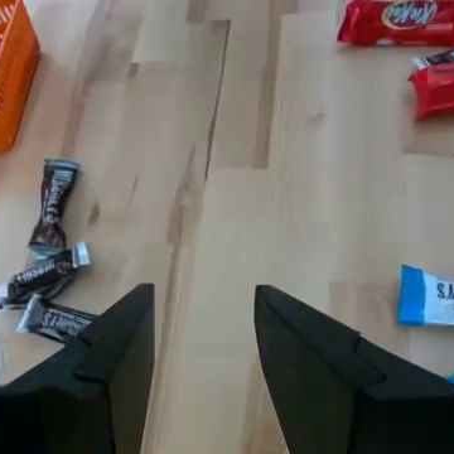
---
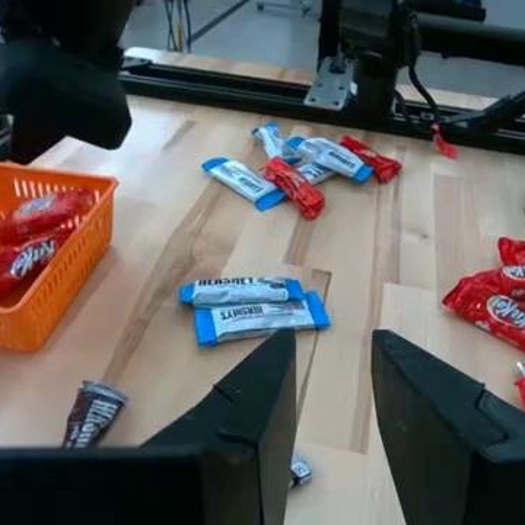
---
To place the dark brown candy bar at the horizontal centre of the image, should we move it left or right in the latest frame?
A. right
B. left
A. right
